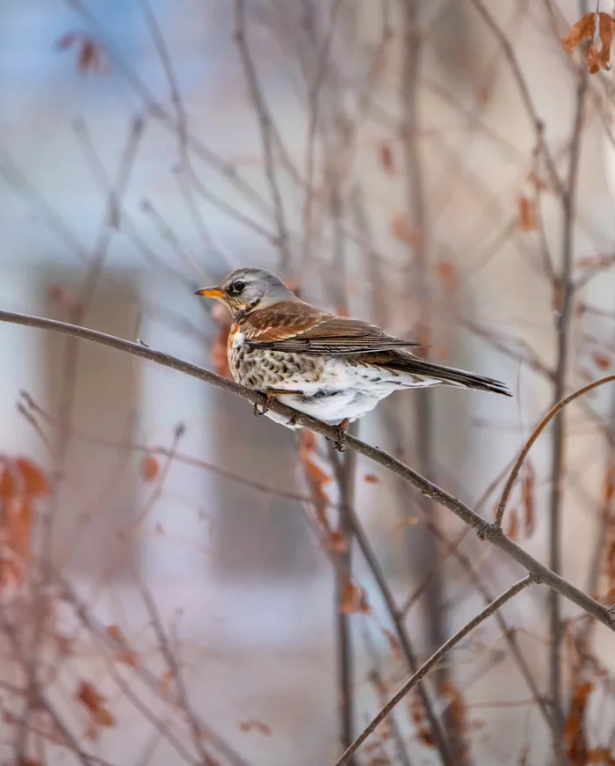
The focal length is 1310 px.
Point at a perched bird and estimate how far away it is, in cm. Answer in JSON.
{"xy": [320, 354], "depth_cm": 94.9}
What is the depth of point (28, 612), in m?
1.308
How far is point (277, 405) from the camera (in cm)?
94.5
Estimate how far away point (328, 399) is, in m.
0.947
